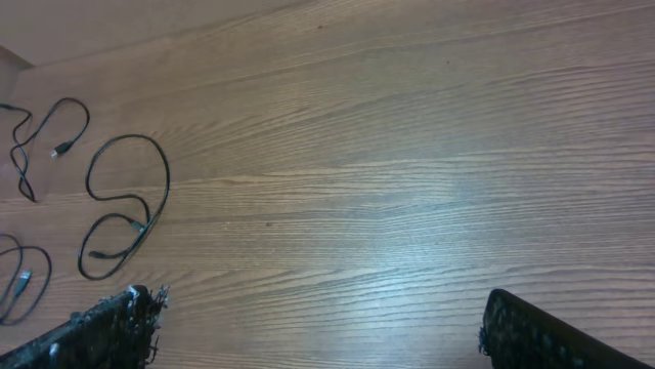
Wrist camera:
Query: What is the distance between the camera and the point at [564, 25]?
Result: 51 cm
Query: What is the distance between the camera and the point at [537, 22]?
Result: 53 cm
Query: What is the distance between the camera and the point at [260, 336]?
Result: 49 cm
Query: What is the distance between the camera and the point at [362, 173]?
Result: 53 cm
